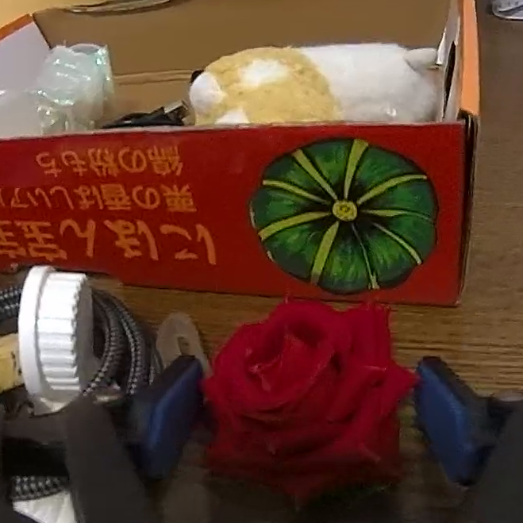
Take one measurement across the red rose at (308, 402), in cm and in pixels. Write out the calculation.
Real size ≈ 4.6 cm
Endpoints: (308, 301), (308, 498)
Size in the image = 498 − 301 = 197 px
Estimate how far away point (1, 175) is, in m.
0.203
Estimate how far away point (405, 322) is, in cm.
19.6
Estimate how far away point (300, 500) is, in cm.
12.2
